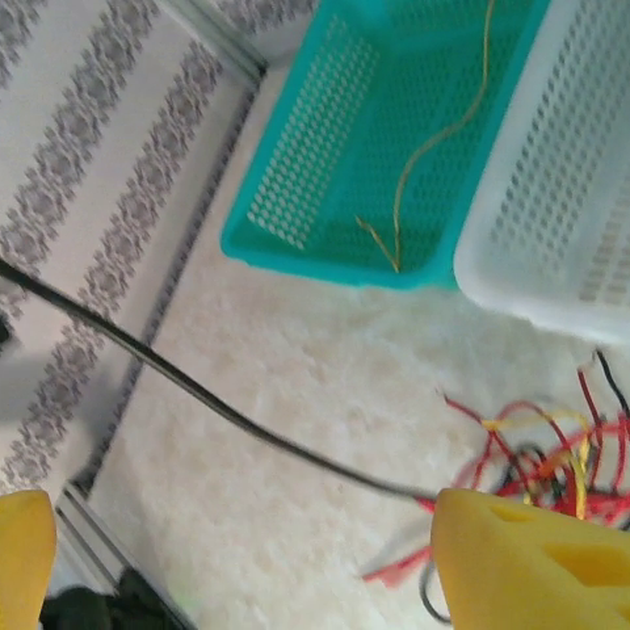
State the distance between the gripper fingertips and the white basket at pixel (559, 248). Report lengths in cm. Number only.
37.7
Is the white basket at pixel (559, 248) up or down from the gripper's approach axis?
down
